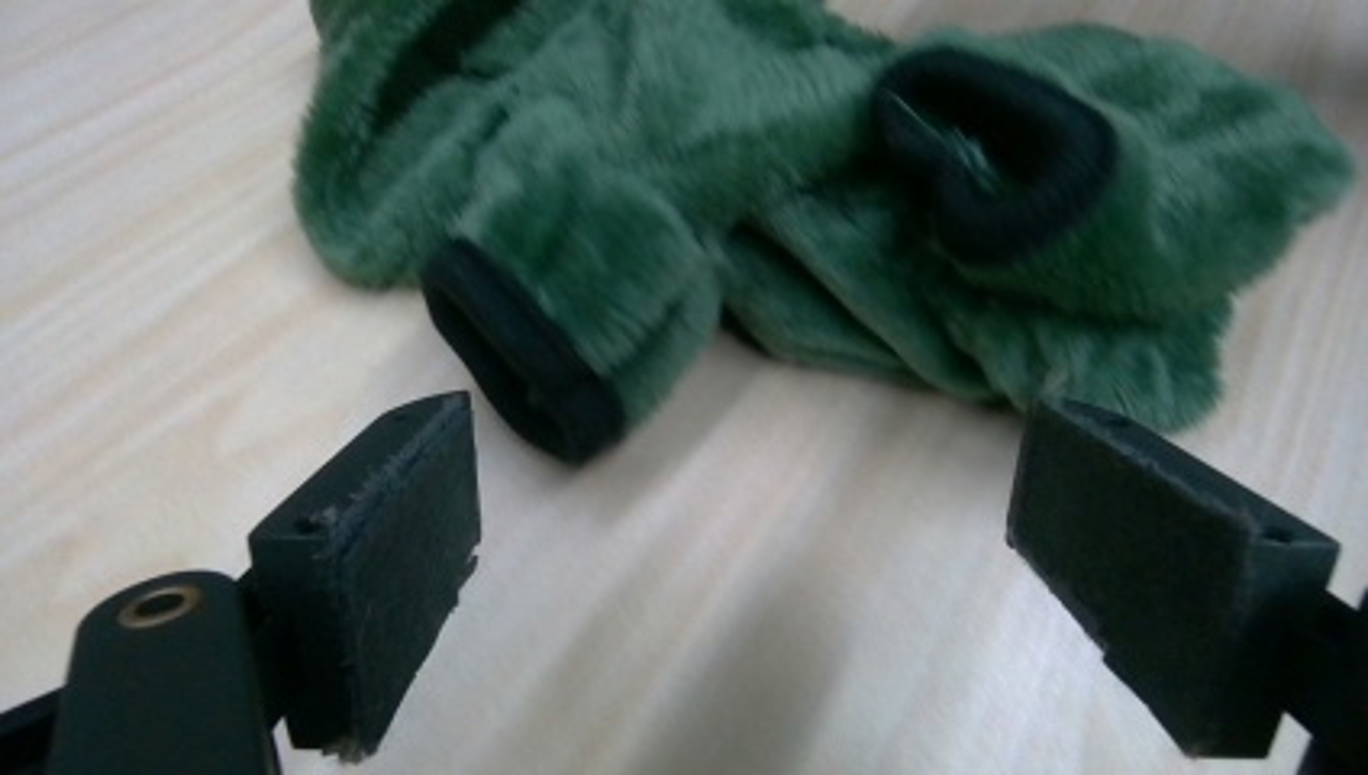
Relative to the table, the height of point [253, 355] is 0.0 centimetres.
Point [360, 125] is 1.9 centimetres above the table.
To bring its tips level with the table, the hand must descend 3.8 centimetres.
